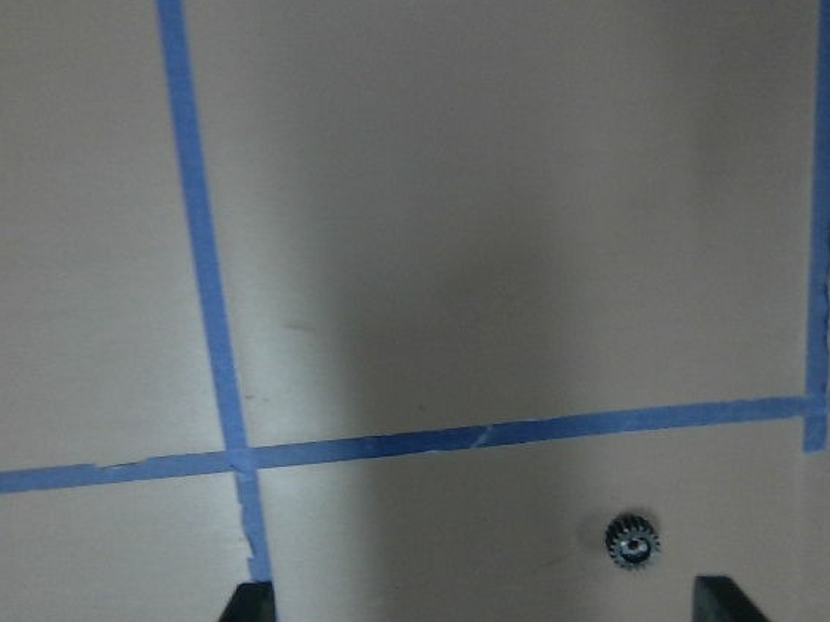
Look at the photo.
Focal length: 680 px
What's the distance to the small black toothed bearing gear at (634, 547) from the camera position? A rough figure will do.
The small black toothed bearing gear at (634, 547) sits about 12 in away.

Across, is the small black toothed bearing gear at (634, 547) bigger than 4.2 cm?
No

